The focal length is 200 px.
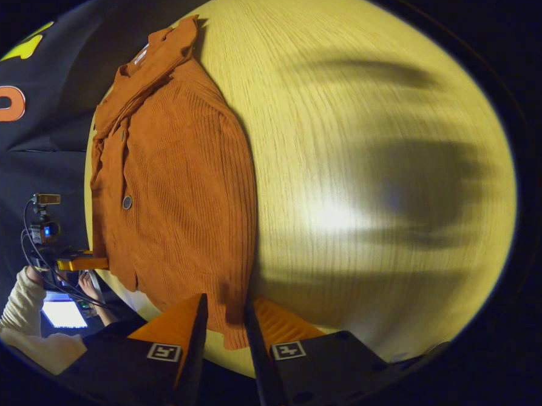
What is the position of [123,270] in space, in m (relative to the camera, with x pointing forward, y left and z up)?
(0.241, 0.242, -0.134)

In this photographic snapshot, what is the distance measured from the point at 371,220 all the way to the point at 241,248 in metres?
0.088

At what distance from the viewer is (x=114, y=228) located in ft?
0.838

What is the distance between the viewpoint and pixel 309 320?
11.9 cm

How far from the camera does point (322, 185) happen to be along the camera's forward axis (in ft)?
0.391

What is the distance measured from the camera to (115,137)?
25.9 cm

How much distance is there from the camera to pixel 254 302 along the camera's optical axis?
0.124 m

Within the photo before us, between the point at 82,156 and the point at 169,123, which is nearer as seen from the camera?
the point at 169,123

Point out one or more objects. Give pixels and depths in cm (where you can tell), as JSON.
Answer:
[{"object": "garment", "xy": [176, 196], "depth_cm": 16.6}, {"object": "lit screen", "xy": [64, 314]}]

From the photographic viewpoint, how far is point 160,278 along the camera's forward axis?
6.88 inches

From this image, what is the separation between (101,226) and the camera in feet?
0.998

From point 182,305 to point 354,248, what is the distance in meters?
0.121

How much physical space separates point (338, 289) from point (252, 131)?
0.143m

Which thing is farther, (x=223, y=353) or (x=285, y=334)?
(x=223, y=353)

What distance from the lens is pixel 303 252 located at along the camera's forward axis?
0.410 feet

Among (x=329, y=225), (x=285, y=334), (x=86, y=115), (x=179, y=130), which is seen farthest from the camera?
(x=86, y=115)

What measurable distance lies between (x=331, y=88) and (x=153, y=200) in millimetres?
207

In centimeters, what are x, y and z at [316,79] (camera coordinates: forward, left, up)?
(11.4, -4.0, 10.2)
